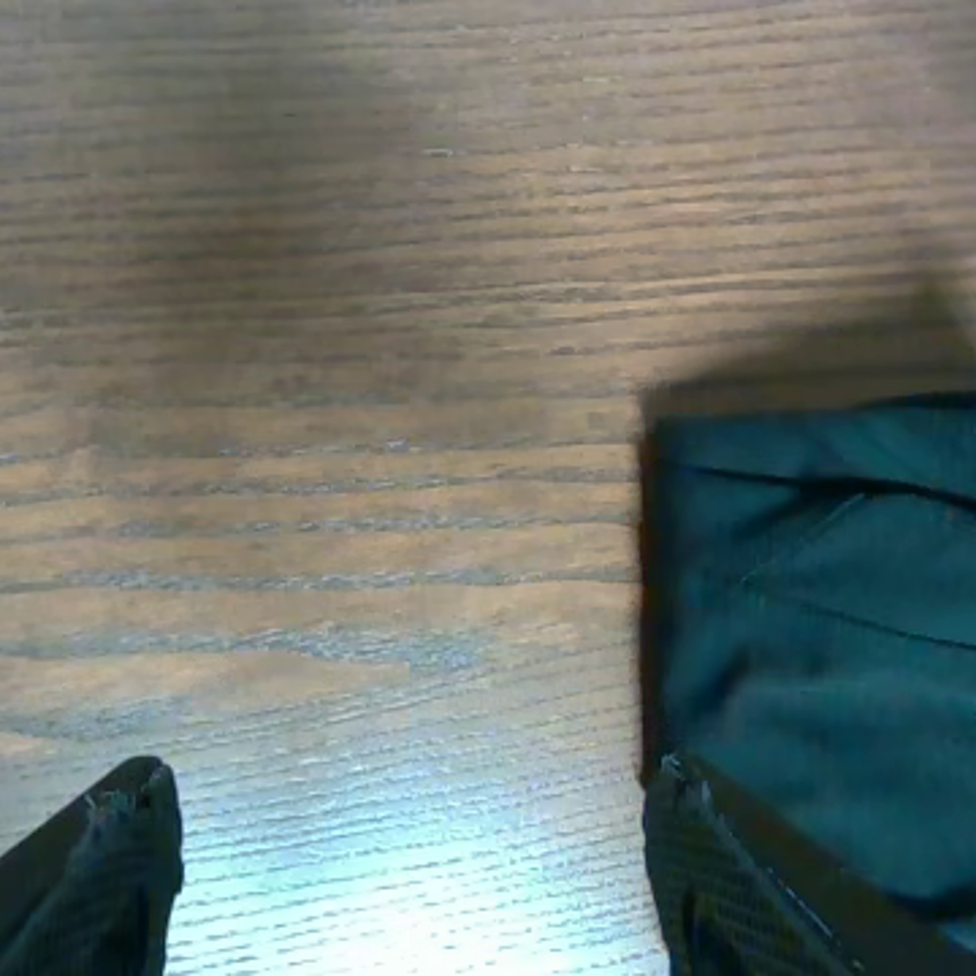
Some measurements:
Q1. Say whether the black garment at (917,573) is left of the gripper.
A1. no

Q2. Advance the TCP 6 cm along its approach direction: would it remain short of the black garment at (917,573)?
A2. yes

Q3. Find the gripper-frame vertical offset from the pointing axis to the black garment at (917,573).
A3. down: 5.5 cm

